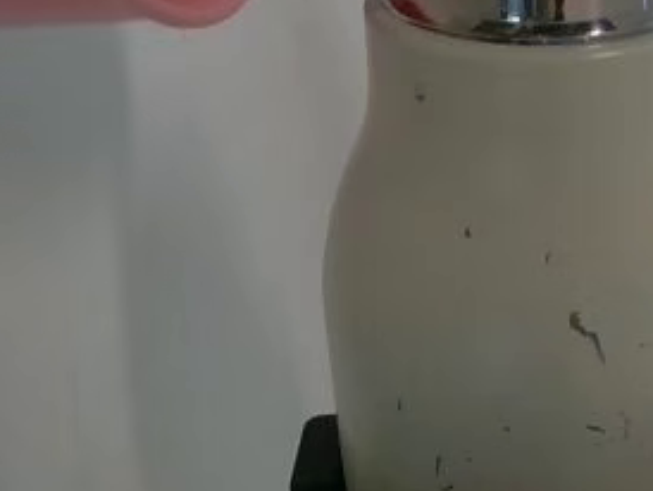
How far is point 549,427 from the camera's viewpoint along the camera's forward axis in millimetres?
127

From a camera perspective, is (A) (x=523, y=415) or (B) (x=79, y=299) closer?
(A) (x=523, y=415)

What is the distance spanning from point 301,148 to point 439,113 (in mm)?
235

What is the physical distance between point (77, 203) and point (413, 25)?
14.2 cm

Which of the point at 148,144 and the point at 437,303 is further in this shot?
the point at 148,144

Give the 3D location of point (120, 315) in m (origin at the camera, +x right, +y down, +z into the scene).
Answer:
(-0.050, 0.017, 0.250)

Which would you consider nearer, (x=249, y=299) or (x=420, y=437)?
(x=420, y=437)

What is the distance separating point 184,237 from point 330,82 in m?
0.123

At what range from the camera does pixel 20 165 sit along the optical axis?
0.726 ft

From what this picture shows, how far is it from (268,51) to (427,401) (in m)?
0.218

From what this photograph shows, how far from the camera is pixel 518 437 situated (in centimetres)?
12.9

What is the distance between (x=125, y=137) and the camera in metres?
0.255

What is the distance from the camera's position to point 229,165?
0.301 meters

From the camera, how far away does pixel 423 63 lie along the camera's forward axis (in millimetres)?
113

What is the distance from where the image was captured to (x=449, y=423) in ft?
0.434

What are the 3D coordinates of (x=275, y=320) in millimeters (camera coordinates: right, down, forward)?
(-16, 24, 322)

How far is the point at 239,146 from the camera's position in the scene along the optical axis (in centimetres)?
30.8

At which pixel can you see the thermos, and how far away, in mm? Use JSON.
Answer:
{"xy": [544, 270], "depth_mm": 117}
